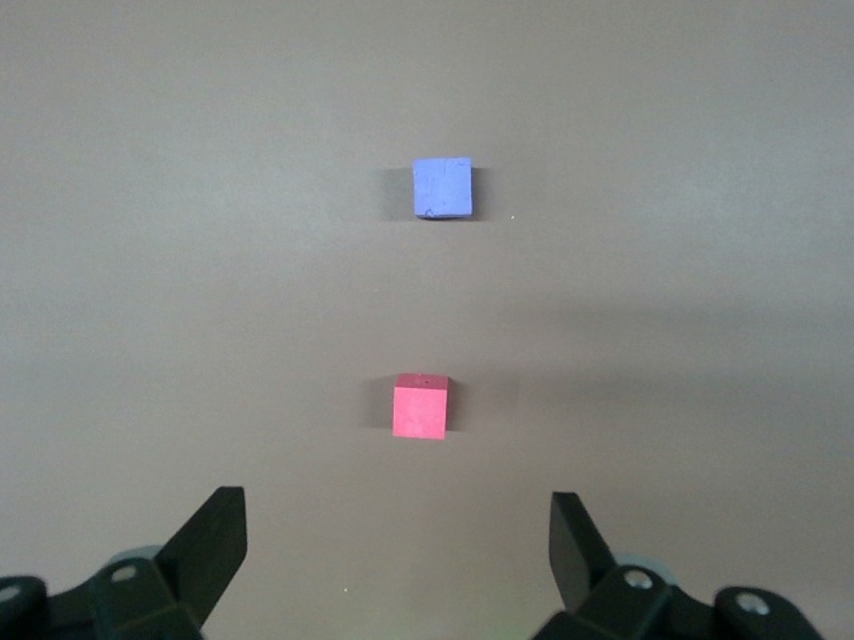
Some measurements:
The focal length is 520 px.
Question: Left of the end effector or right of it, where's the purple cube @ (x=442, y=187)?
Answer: right

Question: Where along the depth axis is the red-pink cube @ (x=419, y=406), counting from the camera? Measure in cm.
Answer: 58.9

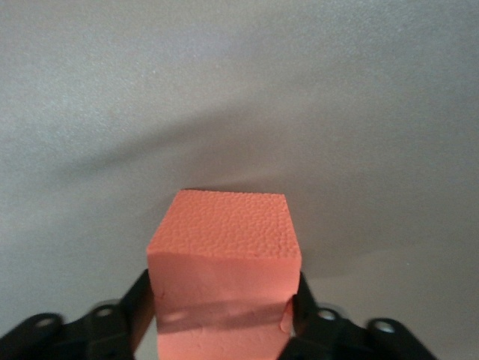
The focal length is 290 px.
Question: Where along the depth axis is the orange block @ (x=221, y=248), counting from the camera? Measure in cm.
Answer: 11.0

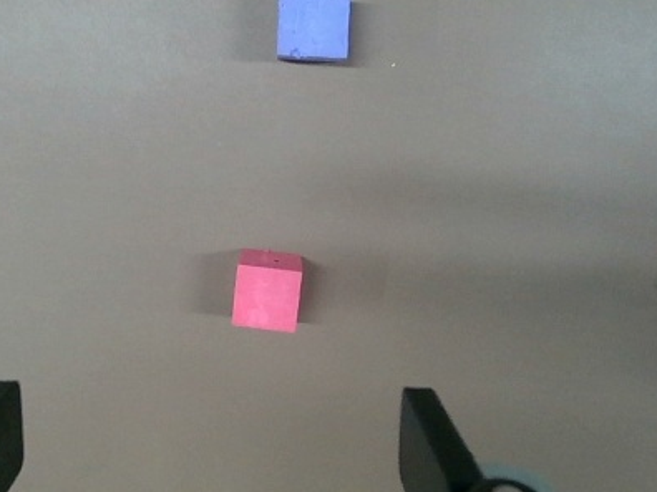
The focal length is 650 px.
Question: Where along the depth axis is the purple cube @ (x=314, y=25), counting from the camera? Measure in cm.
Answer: 55.3

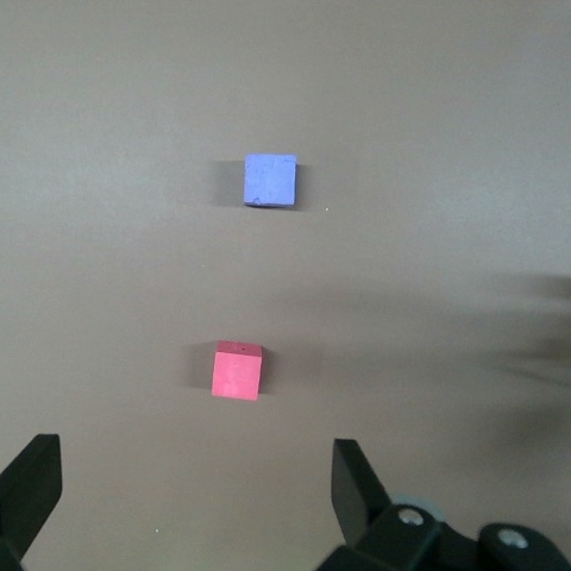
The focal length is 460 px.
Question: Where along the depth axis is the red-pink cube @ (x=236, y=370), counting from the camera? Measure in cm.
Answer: 59.5

